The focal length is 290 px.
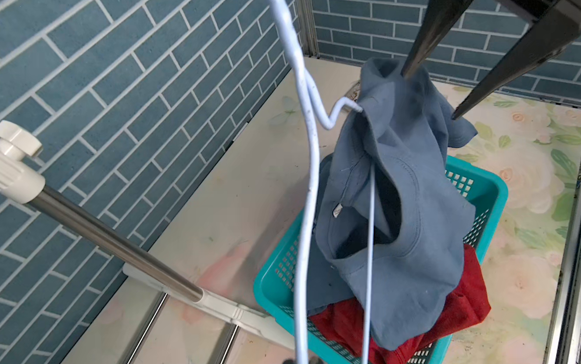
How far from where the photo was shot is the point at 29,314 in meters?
0.48

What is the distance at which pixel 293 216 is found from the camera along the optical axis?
607 millimetres

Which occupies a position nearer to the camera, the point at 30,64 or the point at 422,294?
the point at 422,294

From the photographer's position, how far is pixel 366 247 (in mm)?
274

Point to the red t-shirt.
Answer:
(470, 300)

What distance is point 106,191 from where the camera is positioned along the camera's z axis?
537mm

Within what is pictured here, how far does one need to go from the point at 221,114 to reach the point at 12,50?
15.30 inches

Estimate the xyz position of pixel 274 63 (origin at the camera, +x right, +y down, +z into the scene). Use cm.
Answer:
(-4.5, -31.0, 85.4)

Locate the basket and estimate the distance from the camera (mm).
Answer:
(488, 187), 456 mm

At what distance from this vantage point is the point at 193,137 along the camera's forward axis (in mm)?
676

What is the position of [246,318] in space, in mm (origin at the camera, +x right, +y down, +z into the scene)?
(-70, 210, 478)

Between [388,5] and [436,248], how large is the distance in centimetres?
65.0

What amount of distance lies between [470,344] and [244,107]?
0.68 metres

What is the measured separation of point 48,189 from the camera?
0.26 metres

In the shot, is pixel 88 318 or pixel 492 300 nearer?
pixel 492 300

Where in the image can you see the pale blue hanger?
(312, 187)

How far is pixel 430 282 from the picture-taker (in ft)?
0.98

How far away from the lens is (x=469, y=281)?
363 millimetres

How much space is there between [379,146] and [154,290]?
53.0 cm

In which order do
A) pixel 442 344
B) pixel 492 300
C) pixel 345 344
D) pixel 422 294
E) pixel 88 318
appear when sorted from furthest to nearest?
pixel 88 318 → pixel 492 300 → pixel 345 344 → pixel 442 344 → pixel 422 294
